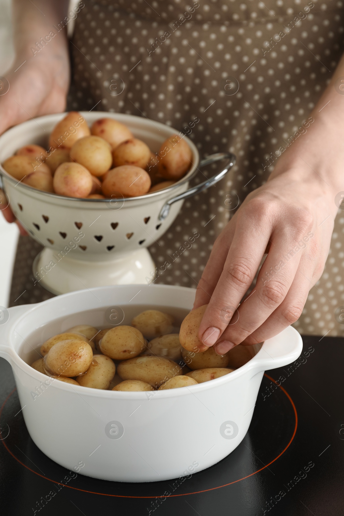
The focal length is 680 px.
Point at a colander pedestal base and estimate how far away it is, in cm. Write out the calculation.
Position in the image: (91, 271)
Endpoints: (33, 274), (154, 267)
Size in pixels = √((154 − 33)² + (274 − 267)²) = 121 px
True size ≈ 11.5 cm
Distance from the camera = focal length × true size / size in pixels = 680 × 11.5 / 121 = 64.6 cm
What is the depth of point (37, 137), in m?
0.67
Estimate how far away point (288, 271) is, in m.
0.48
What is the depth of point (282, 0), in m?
0.66
